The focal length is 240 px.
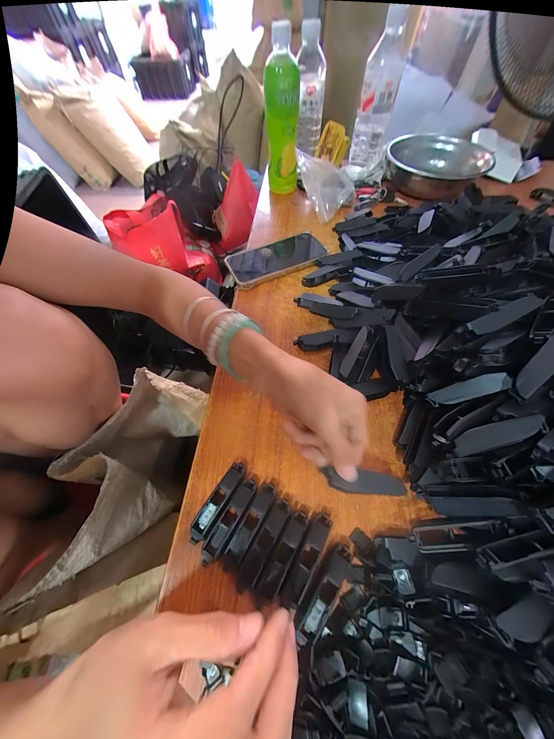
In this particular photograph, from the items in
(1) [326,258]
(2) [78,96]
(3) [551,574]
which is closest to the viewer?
(3) [551,574]

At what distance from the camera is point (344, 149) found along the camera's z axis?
52.4cm

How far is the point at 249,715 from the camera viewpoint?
10.9cm

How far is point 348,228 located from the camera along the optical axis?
44.1 cm

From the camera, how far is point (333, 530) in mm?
227

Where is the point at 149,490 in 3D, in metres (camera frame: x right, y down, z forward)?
(-0.196, 0.186, 0.373)

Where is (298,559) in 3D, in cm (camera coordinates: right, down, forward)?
(1.8, 15.8, 20.2)

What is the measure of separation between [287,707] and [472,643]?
146 mm

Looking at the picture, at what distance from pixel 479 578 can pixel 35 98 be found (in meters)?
2.825

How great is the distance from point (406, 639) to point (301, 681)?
0.259ft

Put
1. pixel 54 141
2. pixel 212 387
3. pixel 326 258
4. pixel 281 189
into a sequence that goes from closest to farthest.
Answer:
1. pixel 212 387
2. pixel 326 258
3. pixel 281 189
4. pixel 54 141

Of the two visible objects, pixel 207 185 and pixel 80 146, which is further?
pixel 80 146

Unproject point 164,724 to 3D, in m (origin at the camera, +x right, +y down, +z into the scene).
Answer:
(-0.048, 0.152, 0.104)

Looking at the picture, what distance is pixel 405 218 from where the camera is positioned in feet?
1.406

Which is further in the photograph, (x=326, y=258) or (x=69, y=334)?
(x=326, y=258)

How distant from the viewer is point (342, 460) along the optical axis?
0.641ft

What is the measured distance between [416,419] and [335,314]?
0.535 ft

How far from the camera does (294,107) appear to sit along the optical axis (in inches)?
16.67

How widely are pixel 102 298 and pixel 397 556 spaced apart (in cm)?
35.0

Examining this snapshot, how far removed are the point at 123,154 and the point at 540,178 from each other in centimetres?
226.8

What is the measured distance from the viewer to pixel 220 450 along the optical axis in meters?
0.263

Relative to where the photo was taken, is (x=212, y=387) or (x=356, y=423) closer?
(x=356, y=423)

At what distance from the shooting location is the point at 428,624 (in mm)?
178
